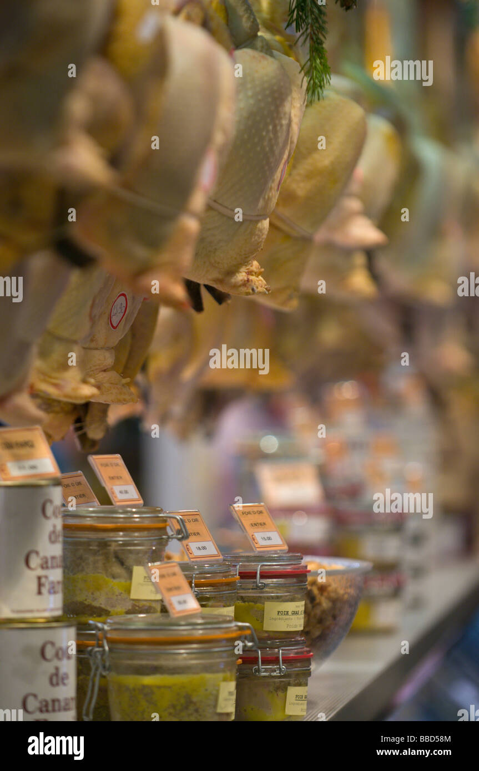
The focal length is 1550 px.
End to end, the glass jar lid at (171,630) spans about 0.108 meters.
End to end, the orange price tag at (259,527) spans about 0.058 meters.
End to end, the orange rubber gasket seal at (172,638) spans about 0.106 meters.
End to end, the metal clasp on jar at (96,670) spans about 0.075 meters.
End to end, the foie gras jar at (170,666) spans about 0.124 meters.
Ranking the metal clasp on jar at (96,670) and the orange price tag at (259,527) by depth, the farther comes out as the orange price tag.
